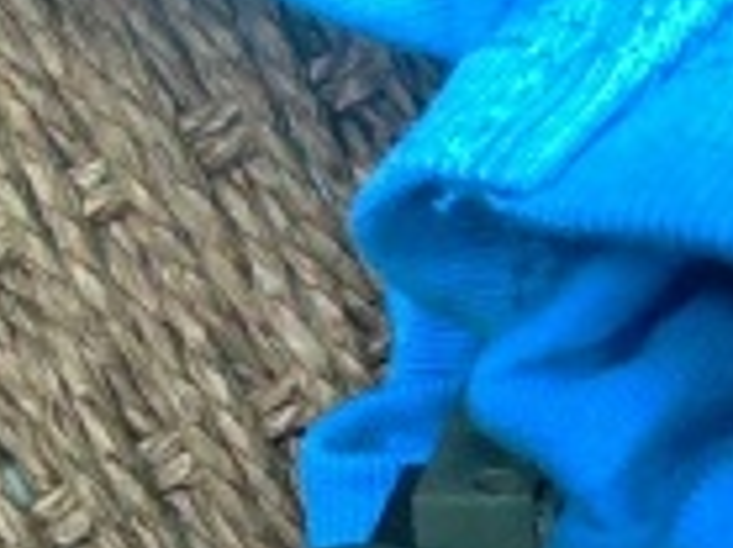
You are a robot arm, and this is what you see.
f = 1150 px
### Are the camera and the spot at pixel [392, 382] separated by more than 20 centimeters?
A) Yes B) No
B

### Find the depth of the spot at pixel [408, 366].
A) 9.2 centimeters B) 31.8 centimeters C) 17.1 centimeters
A

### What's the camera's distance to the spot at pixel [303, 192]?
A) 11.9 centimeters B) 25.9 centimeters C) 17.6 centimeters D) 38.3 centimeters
A

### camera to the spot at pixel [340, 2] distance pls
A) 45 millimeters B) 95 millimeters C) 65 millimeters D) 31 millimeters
B

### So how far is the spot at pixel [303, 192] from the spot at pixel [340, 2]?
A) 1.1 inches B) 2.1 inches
A

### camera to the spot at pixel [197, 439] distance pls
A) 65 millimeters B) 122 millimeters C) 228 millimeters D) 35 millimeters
B

